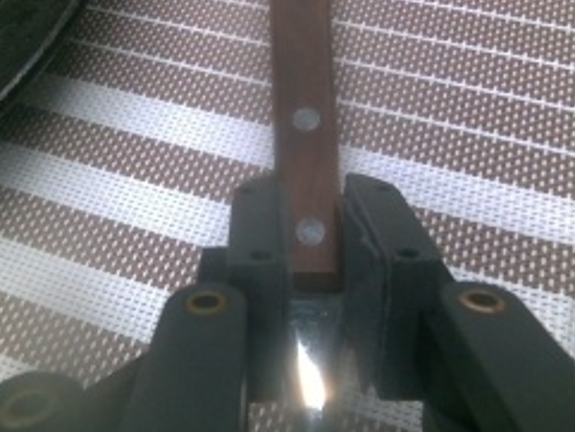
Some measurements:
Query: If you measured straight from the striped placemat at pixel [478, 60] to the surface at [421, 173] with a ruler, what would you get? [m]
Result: My estimate is 0.036 m.
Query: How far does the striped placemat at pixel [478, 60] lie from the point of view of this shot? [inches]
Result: Around 5.0 in.
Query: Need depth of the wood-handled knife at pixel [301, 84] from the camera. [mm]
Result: That's 102 mm.
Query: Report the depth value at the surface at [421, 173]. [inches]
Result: Around 4.5 in.
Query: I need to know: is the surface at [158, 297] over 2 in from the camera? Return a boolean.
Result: True
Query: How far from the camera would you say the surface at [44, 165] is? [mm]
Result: Around 118 mm.
